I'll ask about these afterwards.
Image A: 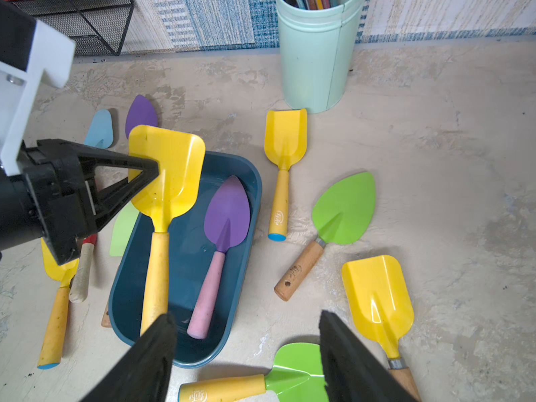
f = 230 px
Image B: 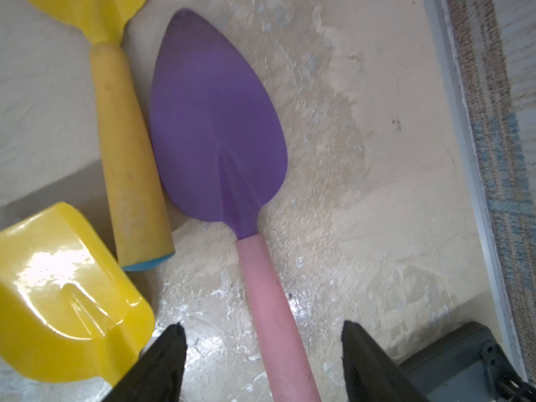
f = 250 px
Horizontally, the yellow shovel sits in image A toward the left.
